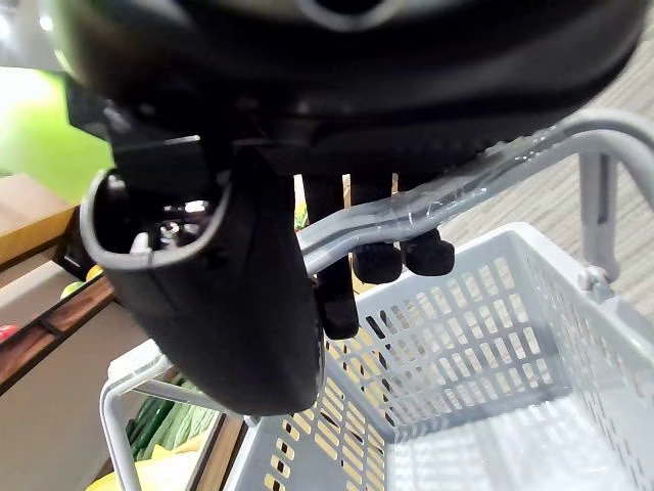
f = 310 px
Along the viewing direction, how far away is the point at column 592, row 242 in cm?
Close to 11.9 cm.
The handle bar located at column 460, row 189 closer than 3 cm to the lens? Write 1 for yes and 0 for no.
0
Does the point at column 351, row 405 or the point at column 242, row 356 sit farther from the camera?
Looks like the point at column 351, row 405.
